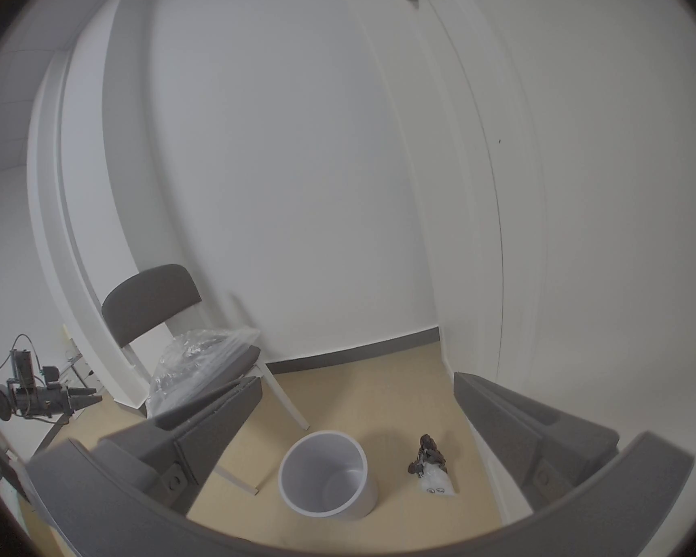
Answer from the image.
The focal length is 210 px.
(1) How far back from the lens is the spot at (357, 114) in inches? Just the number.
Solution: 25.2
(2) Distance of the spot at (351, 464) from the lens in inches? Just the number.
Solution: 20.8
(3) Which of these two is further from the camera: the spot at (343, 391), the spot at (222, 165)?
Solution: spot at (343, 391)
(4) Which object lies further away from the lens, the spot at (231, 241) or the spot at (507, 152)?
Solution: spot at (231, 241)
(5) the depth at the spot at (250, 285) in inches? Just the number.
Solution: 36.6
